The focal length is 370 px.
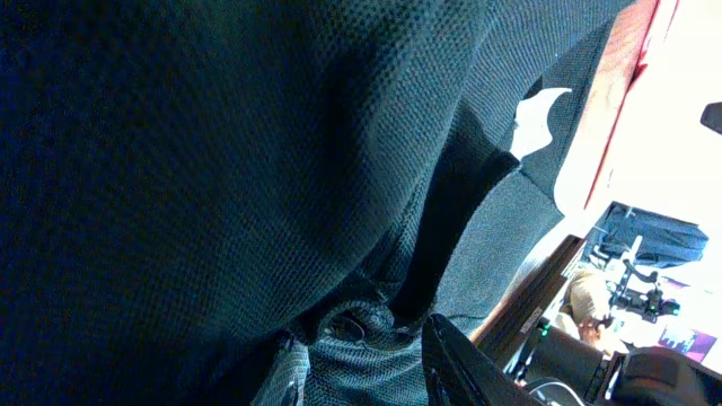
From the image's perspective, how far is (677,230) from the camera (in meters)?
2.893

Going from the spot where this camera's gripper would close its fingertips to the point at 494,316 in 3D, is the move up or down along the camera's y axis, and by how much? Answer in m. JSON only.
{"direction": "down", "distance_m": 0.072}

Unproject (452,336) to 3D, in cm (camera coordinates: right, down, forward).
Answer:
(1.9, 2.9, 7.9)

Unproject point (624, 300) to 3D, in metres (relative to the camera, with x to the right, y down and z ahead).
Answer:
(1.461, 0.543, 2.032)

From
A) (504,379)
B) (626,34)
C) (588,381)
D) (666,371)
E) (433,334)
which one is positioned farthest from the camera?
(626,34)

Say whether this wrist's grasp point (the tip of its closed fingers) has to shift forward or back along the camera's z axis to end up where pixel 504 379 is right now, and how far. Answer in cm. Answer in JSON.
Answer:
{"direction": "back", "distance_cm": 3.2}

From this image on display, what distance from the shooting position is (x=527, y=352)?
1.155 ft

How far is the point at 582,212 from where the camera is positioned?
509 millimetres

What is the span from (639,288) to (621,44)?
2235mm

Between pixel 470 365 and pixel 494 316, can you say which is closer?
pixel 470 365

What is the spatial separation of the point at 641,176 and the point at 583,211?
298 millimetres

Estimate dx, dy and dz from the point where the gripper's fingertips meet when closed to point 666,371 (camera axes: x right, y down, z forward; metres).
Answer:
(0.244, 0.102, 0.197)

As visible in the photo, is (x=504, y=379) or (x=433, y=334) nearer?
(x=504, y=379)

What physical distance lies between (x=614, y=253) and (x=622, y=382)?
10.069ft

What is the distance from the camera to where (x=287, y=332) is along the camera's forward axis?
0.277 feet

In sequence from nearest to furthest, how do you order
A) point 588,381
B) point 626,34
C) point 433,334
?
point 433,334
point 588,381
point 626,34

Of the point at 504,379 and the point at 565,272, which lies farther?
the point at 565,272

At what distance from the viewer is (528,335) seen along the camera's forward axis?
1.149 ft

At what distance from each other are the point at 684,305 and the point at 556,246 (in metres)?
2.486

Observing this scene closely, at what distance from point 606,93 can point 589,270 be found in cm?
194.8

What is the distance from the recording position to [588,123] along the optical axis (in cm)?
36.2

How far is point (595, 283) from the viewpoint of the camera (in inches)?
74.67

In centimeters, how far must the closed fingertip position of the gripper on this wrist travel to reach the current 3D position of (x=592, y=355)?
33.5

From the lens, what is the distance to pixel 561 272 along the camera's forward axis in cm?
43.4

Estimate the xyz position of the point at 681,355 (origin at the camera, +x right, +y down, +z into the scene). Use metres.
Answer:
(0.268, 0.128, 0.306)

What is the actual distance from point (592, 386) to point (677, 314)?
222.0 centimetres

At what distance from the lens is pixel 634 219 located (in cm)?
291.4
